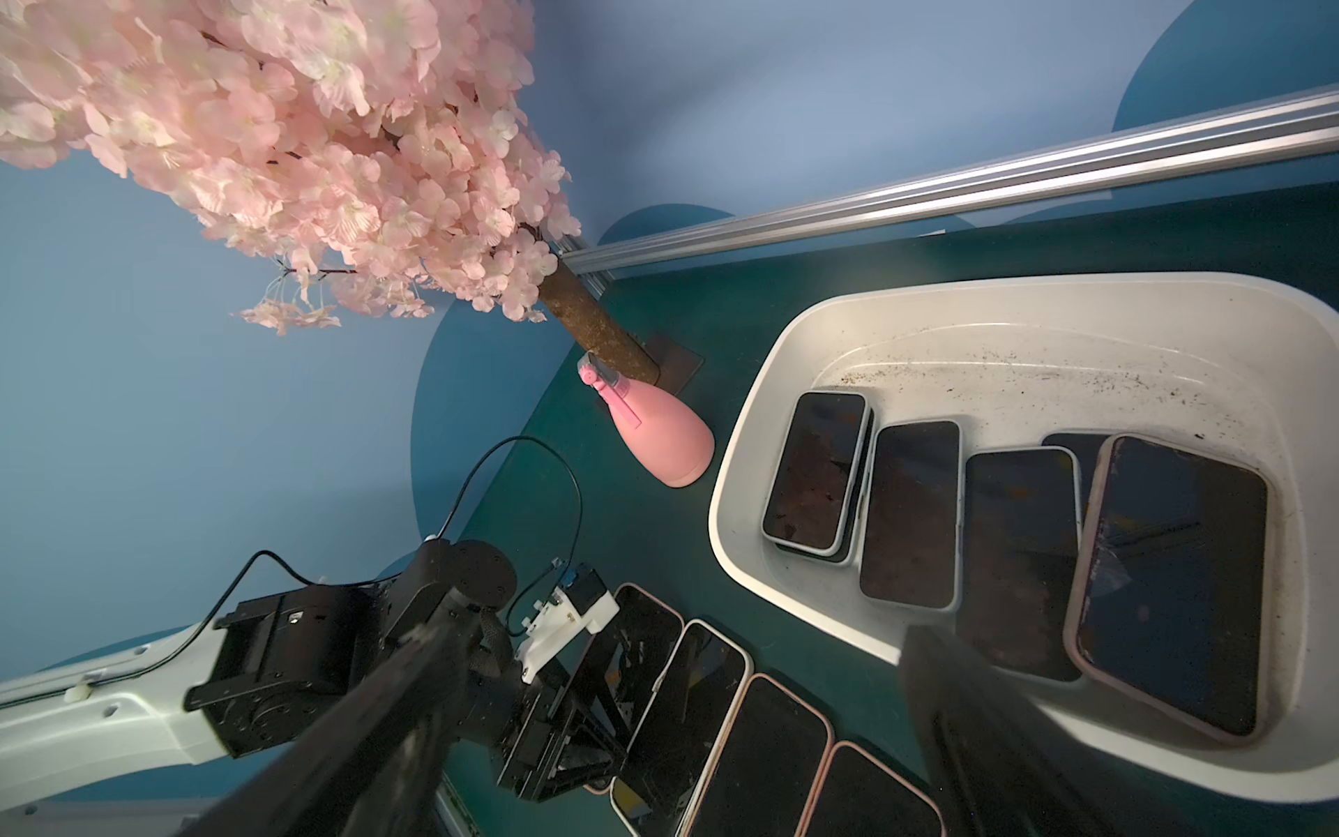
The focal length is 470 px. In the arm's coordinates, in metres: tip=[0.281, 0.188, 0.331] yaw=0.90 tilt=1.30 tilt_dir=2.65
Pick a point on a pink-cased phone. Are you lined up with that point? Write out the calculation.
Pink-cased phone: pixel (1166, 580)
Going straight down, the gripper lands at: (950, 824)
Error right in the picture ≈ 0.153 m
Error up in the picture ≈ 0.093 m
Picture right, in the arm's axes = (cos(yaw), sin(yaw)) = (cos(0.90), sin(0.90)) = (0.622, 0.783)
Picture up, in the arm's axes = (-sin(yaw), cos(yaw)) = (-0.783, 0.622)
Move = error right · picture right + error up · picture up = 0.153 · (0.622, 0.783) + 0.093 · (-0.783, 0.622) = (0.022, 0.178) m
New position = tip + move = (0.281, 0.188) + (0.022, 0.178) = (0.303, 0.366) m
Length of the move = √(0.022² + 0.178²) = 0.179 m
Lined up (within 0.02 m)? 0.179 ≥ 0.02, so no
